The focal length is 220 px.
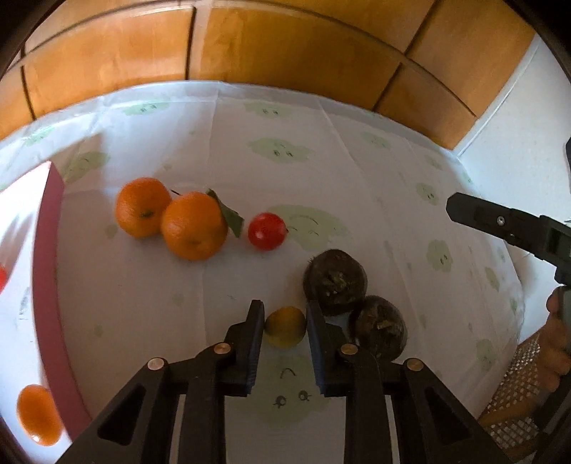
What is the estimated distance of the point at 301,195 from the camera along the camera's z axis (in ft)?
0.630

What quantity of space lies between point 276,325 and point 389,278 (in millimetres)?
118

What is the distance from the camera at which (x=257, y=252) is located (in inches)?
5.97

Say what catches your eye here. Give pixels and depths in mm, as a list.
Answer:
- small yellow fruit (286, 327): 112 mm
- tablecloth (357, 171): 239 mm

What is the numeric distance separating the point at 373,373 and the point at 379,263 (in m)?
0.135

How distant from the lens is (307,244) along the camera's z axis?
0.551ft

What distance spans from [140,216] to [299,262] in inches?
4.37

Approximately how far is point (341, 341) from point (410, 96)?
53.7 centimetres

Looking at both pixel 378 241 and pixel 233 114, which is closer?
pixel 378 241

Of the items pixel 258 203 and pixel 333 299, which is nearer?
pixel 333 299

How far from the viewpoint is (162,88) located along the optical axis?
0.750ft

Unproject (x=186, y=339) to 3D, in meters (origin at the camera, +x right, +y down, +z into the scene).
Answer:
(-0.056, 0.052, 0.110)

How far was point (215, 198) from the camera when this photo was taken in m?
0.123

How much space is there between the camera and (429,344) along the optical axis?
6.11 inches

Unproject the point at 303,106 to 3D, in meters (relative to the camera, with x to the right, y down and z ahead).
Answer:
(0.030, -0.221, 0.289)

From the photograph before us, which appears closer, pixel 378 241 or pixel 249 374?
pixel 249 374

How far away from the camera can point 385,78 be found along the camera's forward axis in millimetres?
310

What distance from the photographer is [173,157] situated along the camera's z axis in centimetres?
17.0
